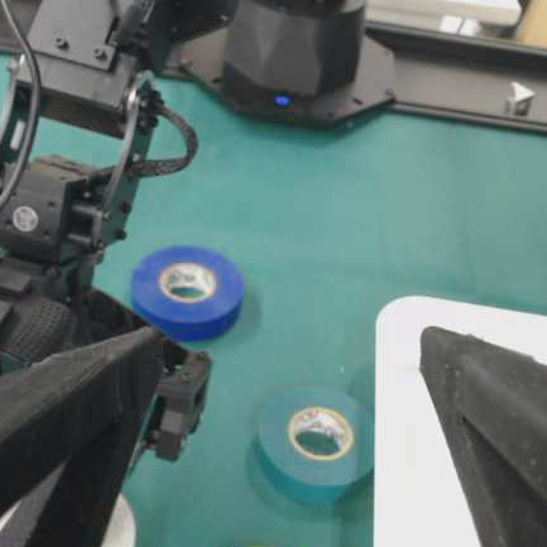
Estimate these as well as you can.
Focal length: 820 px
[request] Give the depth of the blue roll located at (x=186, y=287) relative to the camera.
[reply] Roughly 53.4 cm from the viewpoint.
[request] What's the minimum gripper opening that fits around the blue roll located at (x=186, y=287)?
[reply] Best guess: 6.8 cm.
